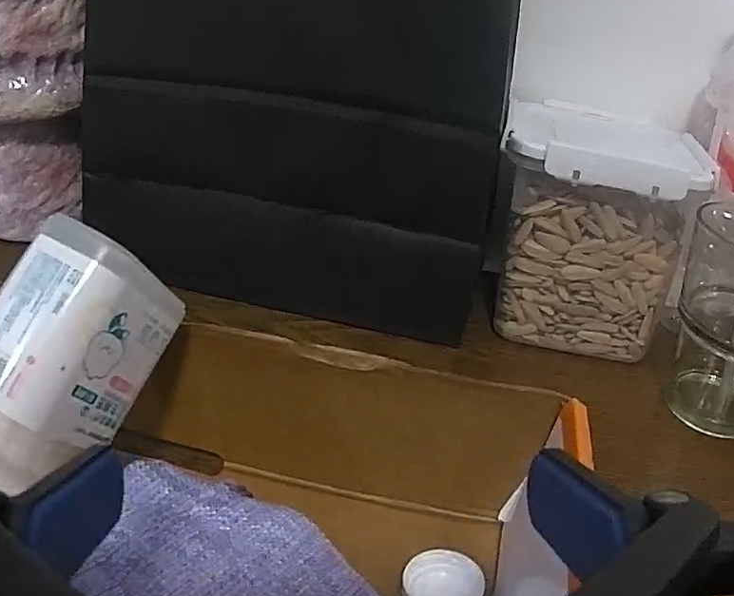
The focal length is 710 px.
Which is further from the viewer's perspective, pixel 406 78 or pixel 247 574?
pixel 406 78

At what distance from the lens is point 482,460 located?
268 millimetres

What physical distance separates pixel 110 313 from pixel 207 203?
20.6cm

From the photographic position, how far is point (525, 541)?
9.54 inches

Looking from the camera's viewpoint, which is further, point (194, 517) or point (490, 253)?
point (490, 253)

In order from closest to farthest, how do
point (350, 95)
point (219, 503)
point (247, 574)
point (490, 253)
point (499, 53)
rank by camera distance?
point (247, 574) < point (219, 503) < point (499, 53) < point (350, 95) < point (490, 253)

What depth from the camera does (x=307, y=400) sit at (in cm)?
27.0

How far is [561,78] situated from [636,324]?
171 mm

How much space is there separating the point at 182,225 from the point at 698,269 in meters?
0.30

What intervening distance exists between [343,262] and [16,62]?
248 millimetres

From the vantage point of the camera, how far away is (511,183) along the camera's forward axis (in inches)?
15.05

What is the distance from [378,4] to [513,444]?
0.732ft

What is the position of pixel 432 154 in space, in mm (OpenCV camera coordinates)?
(34, -74, 363)

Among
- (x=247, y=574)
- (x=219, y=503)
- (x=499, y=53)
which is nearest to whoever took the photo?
(x=247, y=574)

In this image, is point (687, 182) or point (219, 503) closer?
point (219, 503)

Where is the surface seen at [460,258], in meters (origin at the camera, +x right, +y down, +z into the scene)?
(0.051, -0.022, 0.383)

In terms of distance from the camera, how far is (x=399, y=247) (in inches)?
15.37

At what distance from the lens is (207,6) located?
0.36m

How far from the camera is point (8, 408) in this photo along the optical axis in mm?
195

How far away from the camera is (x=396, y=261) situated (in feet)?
1.29

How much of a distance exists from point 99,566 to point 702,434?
30.7cm

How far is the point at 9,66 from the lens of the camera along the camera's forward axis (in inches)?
15.62

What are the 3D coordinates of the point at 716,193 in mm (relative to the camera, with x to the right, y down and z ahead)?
(198, -58, 363)
